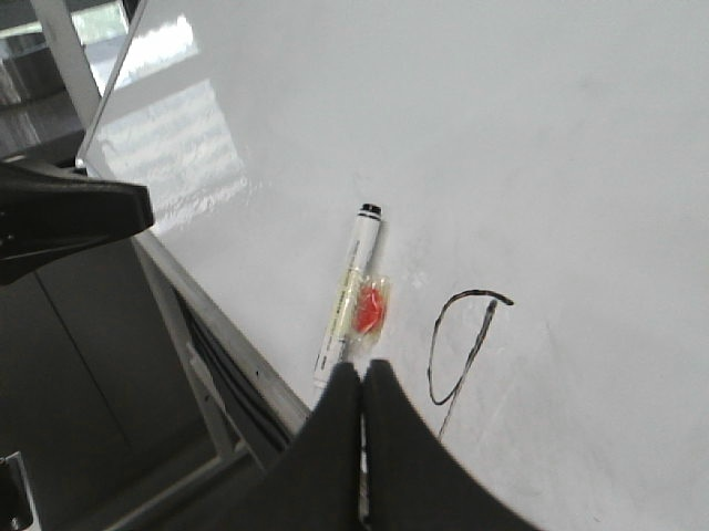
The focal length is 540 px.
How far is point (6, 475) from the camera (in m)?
0.46
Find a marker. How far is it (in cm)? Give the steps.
Position in the image: (368, 224)
Edges: (322, 387), (372, 205)
Size in pixels = √((372 - 322)² + (387 - 205)²) = 189 px
Physical size ≈ 11.9 cm
Distance from the camera = focal length × physical size / size in pixels = 540 × 11.9 / 189 = 34.0 cm
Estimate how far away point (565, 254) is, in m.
0.27
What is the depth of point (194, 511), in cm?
126.7
